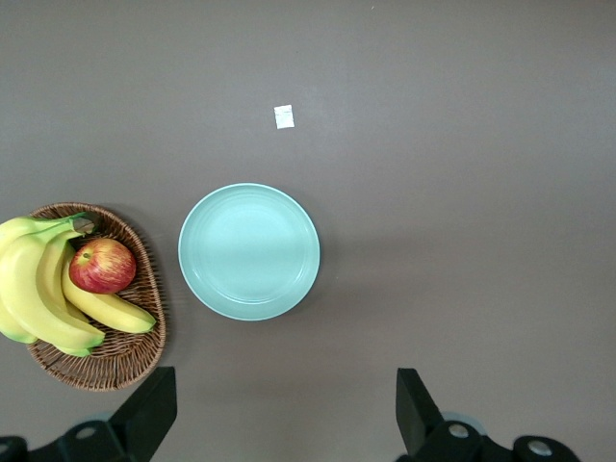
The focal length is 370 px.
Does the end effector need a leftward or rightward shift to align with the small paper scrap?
left
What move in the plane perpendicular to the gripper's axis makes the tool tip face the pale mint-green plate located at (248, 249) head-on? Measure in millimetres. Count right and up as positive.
(-81, +7)
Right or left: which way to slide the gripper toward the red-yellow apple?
left
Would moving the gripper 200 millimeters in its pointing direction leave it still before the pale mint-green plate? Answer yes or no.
yes
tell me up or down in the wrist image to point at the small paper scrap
up
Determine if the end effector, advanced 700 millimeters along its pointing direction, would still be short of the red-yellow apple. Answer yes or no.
no
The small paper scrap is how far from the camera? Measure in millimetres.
516
